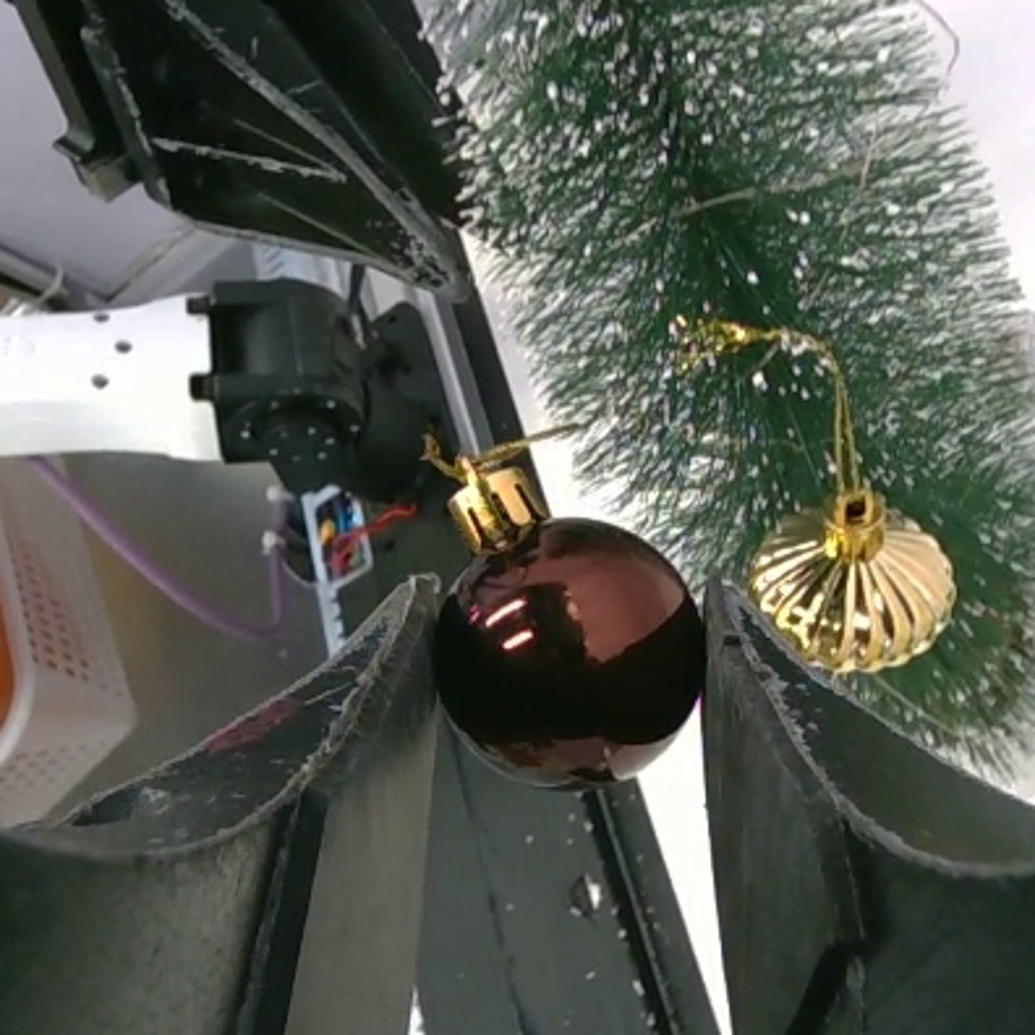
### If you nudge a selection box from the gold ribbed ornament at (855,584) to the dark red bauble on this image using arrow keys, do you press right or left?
Left

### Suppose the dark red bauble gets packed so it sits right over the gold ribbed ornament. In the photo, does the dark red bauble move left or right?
Right

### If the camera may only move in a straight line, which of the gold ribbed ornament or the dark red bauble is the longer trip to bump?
The gold ribbed ornament

